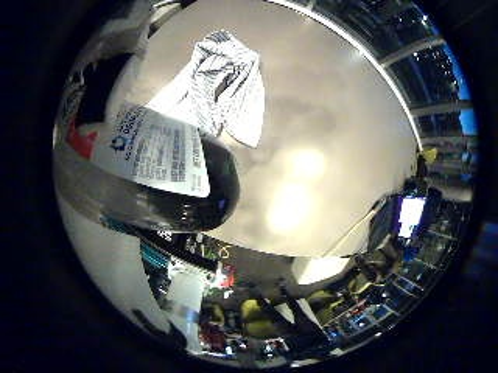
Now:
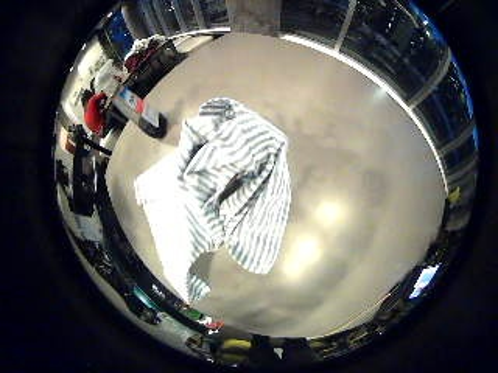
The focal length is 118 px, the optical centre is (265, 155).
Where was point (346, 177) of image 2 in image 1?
[303, 86]
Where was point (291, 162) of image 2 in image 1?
[263, 74]
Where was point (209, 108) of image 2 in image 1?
[210, 38]
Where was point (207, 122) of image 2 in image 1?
[212, 43]
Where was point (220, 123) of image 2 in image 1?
[219, 43]
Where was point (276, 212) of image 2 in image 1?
[255, 99]
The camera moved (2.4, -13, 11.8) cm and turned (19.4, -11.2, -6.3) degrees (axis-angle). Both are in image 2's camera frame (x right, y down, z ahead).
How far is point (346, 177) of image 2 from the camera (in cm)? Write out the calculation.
Match in image 1: (303, 86)
Lens distortion: too large to triangulate
Depth by eye ≈ 21.9 cm
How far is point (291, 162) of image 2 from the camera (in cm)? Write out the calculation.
Match in image 1: (263, 74)
Lens distortion: too large to triangulate
Depth by eye ≈ 22.9 cm
